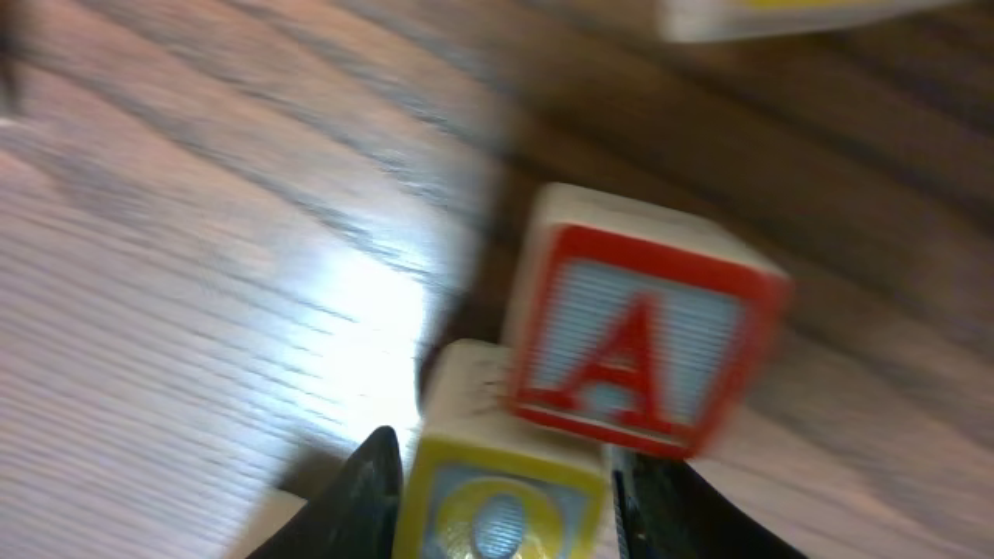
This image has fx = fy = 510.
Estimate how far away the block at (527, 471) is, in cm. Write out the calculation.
Physical size ≈ 2.8 cm
Edges: (418, 445), (607, 490)
Apparent size = √((607 - 418)² + (490 - 445)²) = 194 px
Depth = focal length × physical size / apparent size = 510 × 2.8 / 194 = 7.4 cm
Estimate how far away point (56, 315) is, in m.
0.109
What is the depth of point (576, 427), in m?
0.069
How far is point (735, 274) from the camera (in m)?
0.061
